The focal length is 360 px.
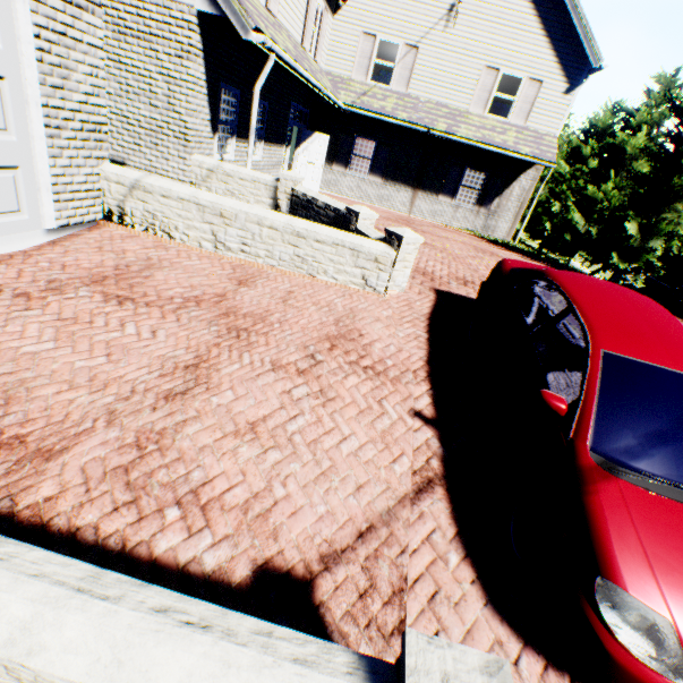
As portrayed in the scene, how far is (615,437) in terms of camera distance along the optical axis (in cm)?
279

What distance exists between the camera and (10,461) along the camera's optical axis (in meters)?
2.62

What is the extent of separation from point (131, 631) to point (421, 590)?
2.10 meters

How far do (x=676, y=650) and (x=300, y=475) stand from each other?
262 cm

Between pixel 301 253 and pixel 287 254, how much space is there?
0.24m

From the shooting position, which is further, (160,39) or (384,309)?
(160,39)

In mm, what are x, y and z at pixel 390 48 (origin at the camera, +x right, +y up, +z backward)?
(2413, 14519, -17829)

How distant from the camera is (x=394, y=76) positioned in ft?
48.2

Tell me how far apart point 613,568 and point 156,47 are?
10.0m

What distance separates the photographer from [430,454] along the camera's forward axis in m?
3.72

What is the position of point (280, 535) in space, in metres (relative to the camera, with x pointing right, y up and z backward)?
(-0.46, -1.46, -2.75)

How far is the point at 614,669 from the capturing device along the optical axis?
2190 mm

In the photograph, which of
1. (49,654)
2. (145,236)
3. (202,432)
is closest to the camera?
(49,654)

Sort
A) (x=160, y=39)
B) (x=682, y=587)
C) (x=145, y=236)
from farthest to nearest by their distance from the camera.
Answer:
(x=160, y=39)
(x=145, y=236)
(x=682, y=587)

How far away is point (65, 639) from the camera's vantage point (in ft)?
4.57

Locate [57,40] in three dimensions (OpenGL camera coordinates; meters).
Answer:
(-3.49, 3.70, -4.49)

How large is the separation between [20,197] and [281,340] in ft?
12.6

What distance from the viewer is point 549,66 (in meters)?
13.7

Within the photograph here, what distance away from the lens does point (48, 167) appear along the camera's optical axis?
4862mm

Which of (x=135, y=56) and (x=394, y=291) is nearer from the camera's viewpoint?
(x=394, y=291)

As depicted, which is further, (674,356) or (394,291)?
(394,291)

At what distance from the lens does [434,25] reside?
13797 mm

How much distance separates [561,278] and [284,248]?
12.6 feet
